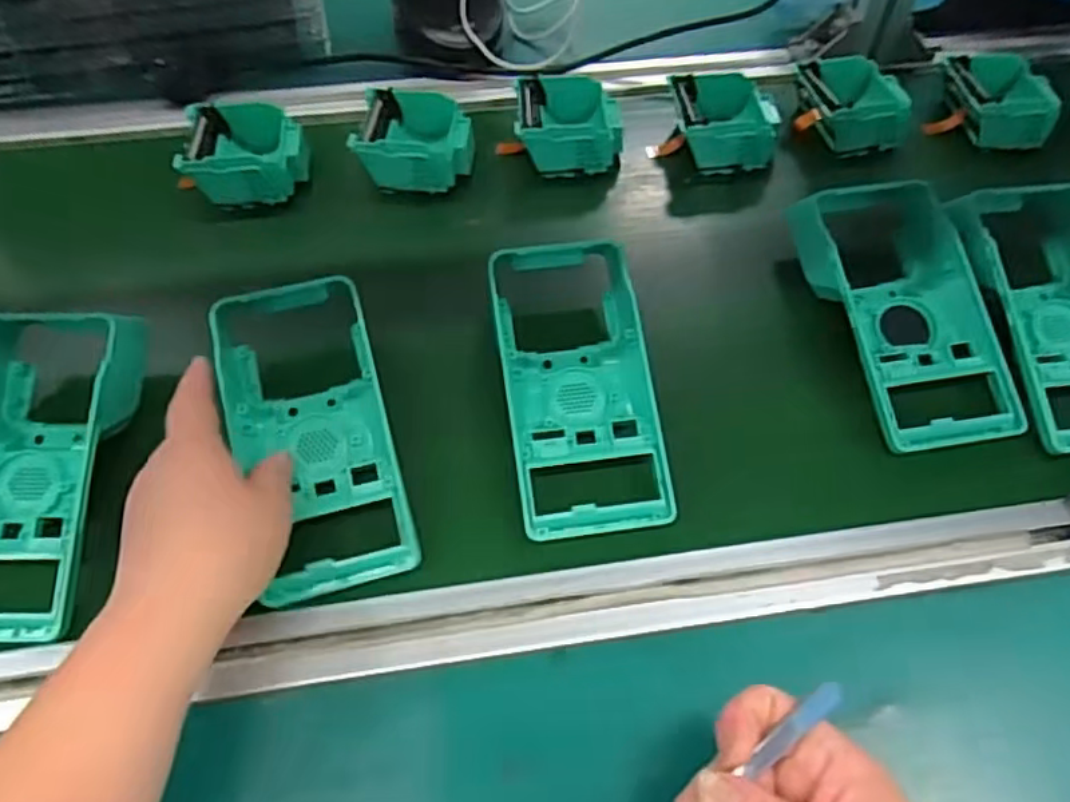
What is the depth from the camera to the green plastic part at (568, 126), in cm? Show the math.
Edges: (514, 126), (623, 126)
Actual span across the view ≈ 8.3 cm
Span in the image = 623 − 514 = 109 px
Focal length ≈ 770 px
Distance = focal length × actual span ÷ span in the image = 770 × 8.3 ÷ 109 = 58.6 cm
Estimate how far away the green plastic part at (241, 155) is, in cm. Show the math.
Edges: (172, 158), (310, 157)
Actual span across the view ≈ 10.0 cm
Span in the image = √((310 − 172)² + (158 − 157)²) = 138 px
Distance = focal length × actual span ÷ span in the image = 770 × 10.0 ÷ 138 = 55.8 cm
